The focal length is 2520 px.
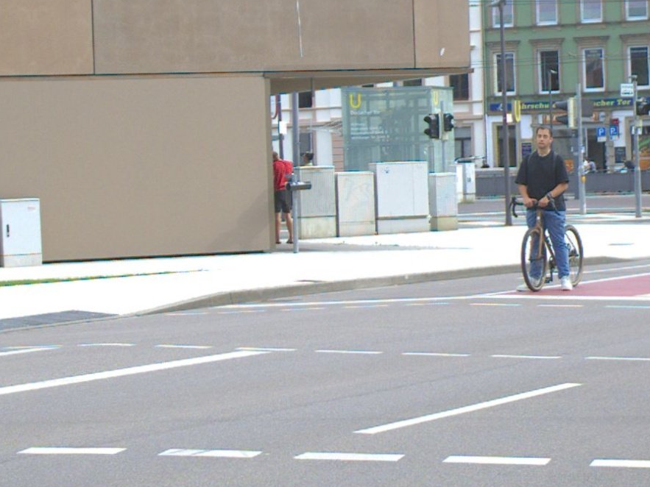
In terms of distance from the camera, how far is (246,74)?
39508 mm

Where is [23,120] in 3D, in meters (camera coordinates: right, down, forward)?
(-4.57, -1.85, 38.17)

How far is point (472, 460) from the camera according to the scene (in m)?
12.3

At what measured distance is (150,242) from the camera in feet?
128

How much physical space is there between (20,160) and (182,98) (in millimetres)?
2758

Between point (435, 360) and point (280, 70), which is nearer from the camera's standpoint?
point (435, 360)

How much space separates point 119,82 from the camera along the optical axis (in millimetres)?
38689

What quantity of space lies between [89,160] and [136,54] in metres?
1.78

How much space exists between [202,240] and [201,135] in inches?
63.4

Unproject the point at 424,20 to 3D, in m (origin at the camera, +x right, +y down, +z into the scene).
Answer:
(1.60, -3.56, 40.60)

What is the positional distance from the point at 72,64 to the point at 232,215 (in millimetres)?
3478

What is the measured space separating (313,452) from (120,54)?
2662cm

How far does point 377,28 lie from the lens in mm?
40394

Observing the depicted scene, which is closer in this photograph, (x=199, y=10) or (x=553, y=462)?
(x=553, y=462)

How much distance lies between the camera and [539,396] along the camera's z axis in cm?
1545

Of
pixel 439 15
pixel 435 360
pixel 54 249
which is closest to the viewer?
pixel 435 360

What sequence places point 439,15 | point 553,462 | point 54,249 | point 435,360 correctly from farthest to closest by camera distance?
point 439,15, point 54,249, point 435,360, point 553,462

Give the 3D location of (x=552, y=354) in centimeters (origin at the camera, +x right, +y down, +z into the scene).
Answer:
(169, 81, 1876)

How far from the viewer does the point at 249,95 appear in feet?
130

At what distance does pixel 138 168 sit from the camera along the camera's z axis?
127 feet

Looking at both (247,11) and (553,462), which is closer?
(553,462)

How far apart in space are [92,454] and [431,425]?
222 centimetres

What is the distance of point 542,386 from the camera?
52.8 feet
